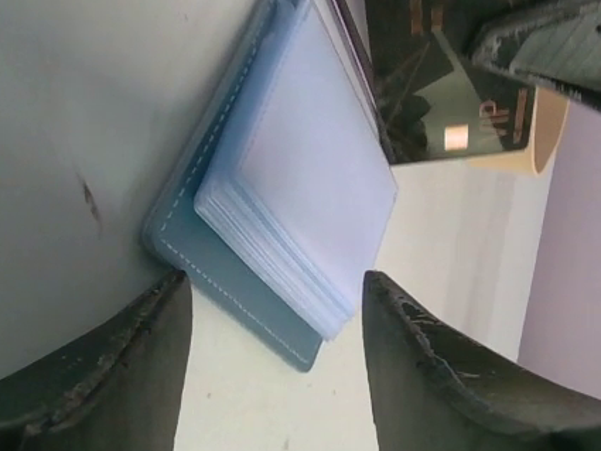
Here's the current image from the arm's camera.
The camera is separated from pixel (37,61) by 10.7 cm.
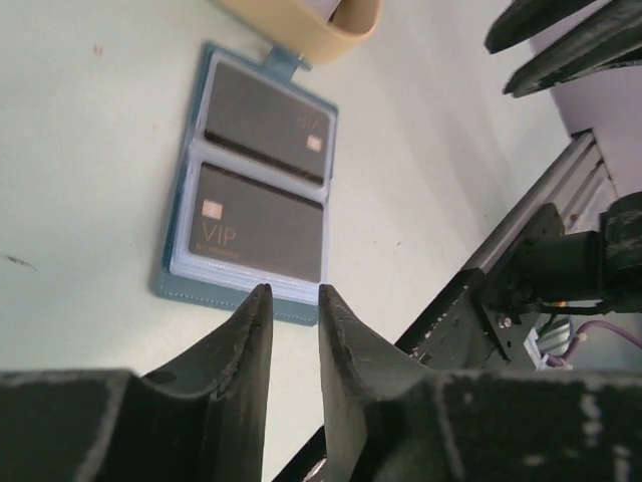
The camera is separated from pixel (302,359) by 26.4 cm.
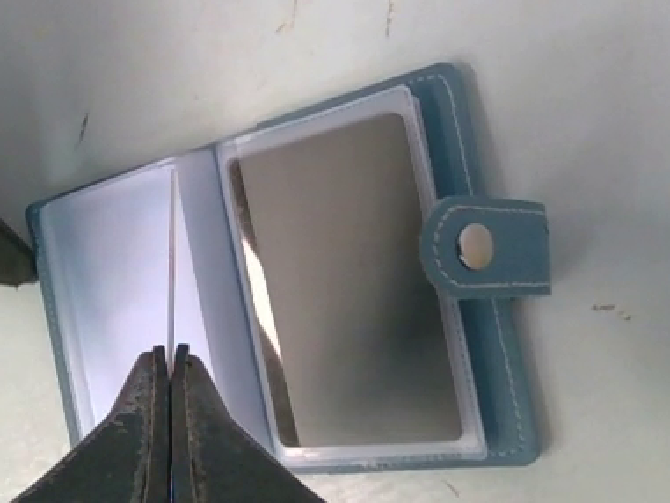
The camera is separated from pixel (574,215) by 19.7 cm.
